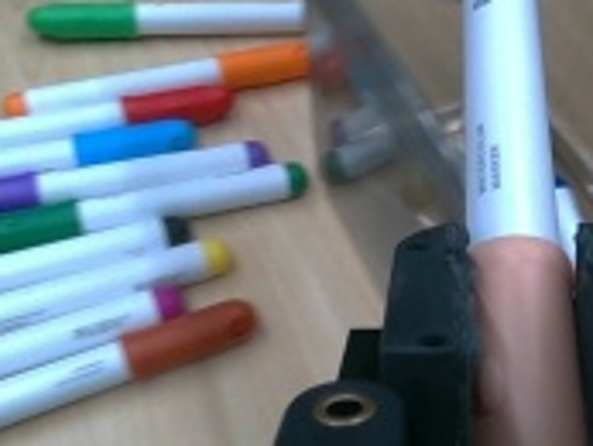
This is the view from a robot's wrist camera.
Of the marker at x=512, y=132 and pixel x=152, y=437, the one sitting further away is pixel x=152, y=437.
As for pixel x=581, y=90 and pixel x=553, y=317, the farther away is pixel x=581, y=90.
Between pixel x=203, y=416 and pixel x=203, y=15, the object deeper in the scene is pixel x=203, y=15.
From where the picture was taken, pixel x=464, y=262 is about ninety-four millimetres away.
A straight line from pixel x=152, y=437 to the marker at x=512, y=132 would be one hundred ninety-three millimetres long.
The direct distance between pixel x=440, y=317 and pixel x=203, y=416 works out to two hundred eleven millimetres.
